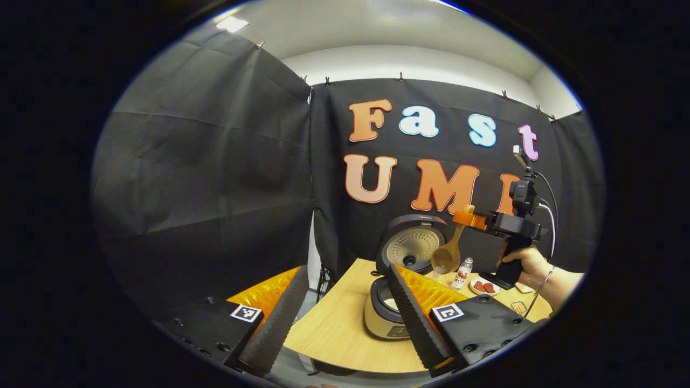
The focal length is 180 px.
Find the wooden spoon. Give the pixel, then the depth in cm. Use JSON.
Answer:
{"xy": [447, 258], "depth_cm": 33.4}

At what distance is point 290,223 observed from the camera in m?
0.916

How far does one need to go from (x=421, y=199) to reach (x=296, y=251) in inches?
32.24

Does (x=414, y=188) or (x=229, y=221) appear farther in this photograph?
(x=414, y=188)

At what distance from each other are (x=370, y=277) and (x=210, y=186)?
816 mm

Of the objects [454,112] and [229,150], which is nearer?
[229,150]

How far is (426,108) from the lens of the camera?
828 mm

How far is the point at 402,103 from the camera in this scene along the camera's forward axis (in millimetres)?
885

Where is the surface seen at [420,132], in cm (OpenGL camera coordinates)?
(42.6, 41.1, -85.9)

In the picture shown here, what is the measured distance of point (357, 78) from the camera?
3.288 feet

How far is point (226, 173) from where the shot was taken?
1.701 feet

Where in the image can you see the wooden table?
(334, 334)

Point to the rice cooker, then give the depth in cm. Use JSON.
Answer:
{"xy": [382, 318], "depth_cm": 31.5}

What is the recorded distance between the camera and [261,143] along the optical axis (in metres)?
0.687

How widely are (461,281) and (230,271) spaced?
38.92 inches

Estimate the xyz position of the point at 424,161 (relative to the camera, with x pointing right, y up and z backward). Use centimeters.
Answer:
(42.9, 21.4, -85.1)

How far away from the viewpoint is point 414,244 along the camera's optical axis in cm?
47.0

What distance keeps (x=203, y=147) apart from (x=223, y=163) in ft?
0.374

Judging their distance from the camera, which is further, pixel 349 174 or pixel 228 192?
pixel 349 174

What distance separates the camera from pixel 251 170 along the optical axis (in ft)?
2.118
